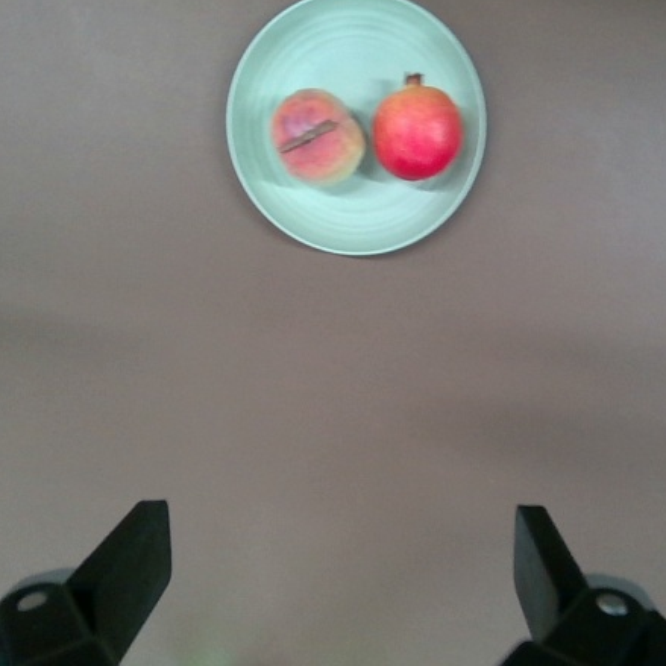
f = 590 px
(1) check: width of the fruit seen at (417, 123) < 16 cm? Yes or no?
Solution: Yes.
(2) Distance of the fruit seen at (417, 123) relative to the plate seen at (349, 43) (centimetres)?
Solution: 11.7 cm.
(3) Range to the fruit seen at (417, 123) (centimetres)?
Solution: 46.8 cm.
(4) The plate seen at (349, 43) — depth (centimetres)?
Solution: 51.9 cm.
